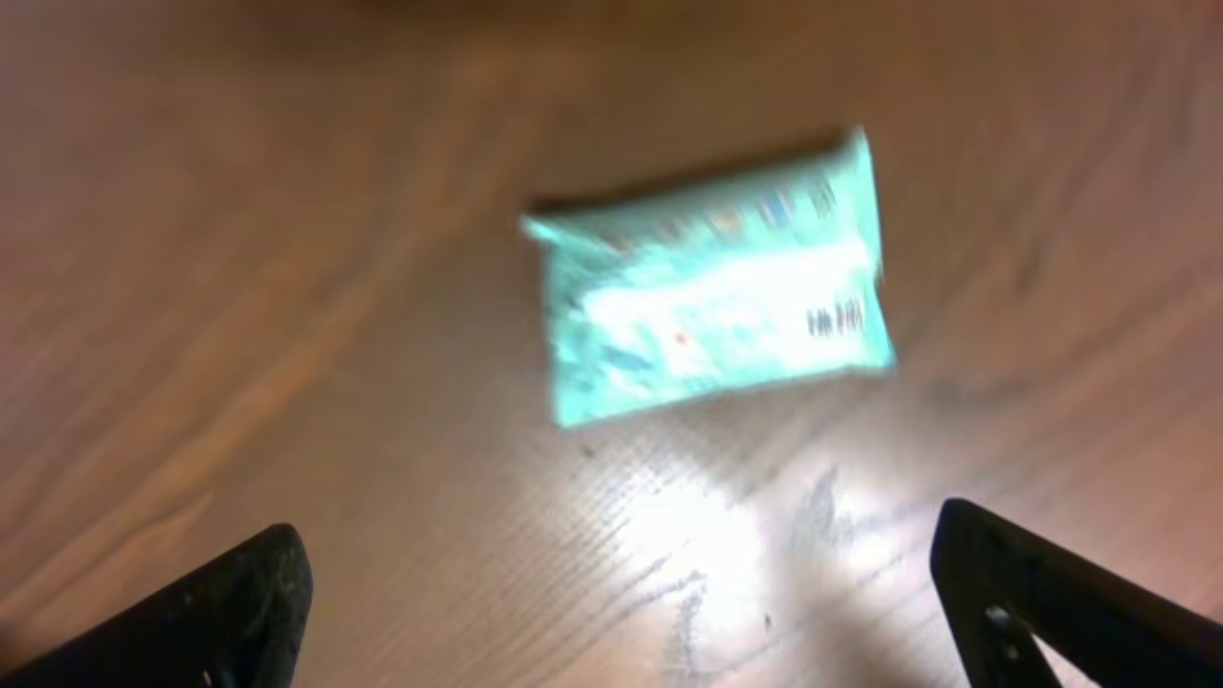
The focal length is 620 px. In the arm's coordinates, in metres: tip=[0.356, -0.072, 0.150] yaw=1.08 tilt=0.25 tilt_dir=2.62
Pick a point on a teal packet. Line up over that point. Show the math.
Teal packet: at (711, 287)
Going straight down, the gripper lands at: (604, 363)
Gap right in the image ~ 0.039 m
Gap up in the image ~ 0.031 m
Image right, in the arm's axes = (cos(yaw), sin(yaw)) = (cos(1.08), sin(1.08)) = (0.471, 0.882)
Image up, in the arm's axes = (-sin(yaw), cos(yaw)) = (-0.882, 0.471)
Move = gap right * image right + gap up * image up = 0.039 * (0.471, 0.882) + 0.031 * (-0.882, 0.471) = (-0.009, 0.049) m
Goal = tip + move = (0.356, -0.072) + (-0.009, 0.049) = (0.347, -0.023) m
Distance to move = sqrt((-0.009)**2 + 0.049**2) = 0.050 m
Lined up to begin with (within 0.02 m)? 0.050 >= 0.02, so no
